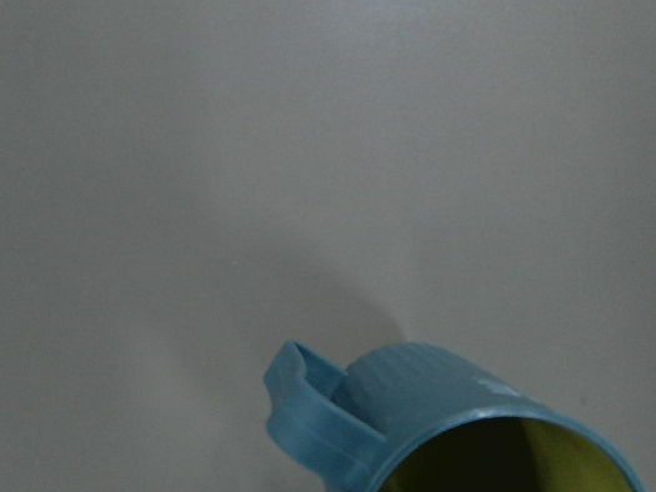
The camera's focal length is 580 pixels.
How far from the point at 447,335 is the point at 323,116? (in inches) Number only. 5.1
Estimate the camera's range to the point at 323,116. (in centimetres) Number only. 29.8
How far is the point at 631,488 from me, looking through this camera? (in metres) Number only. 0.192
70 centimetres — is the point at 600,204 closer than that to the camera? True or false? true
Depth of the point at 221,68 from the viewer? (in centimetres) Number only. 29.4
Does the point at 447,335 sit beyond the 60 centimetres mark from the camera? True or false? false
